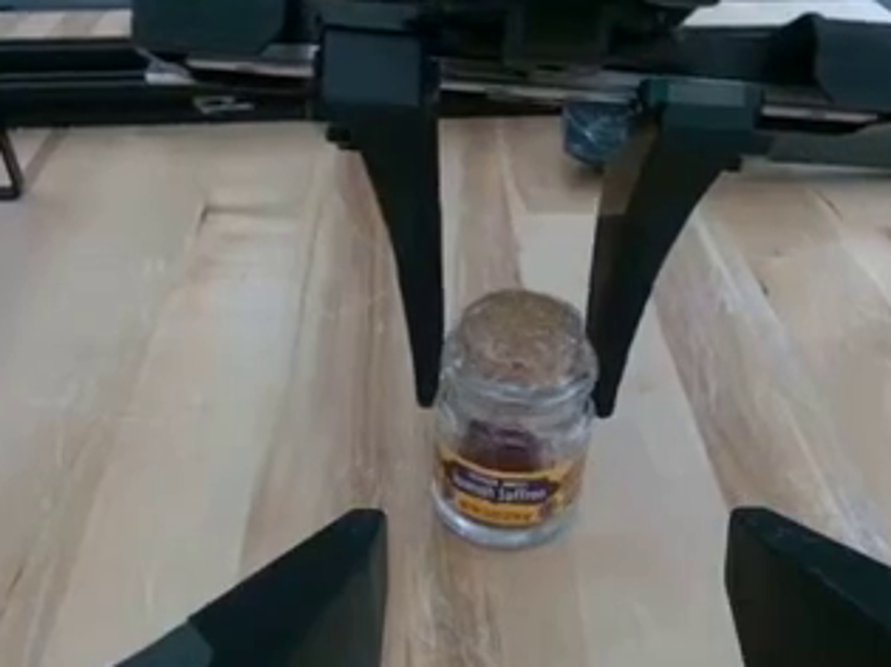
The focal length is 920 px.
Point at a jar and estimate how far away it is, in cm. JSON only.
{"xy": [516, 405], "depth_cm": 21.6}
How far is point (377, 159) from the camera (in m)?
0.20
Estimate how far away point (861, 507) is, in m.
0.26
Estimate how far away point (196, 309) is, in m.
0.34
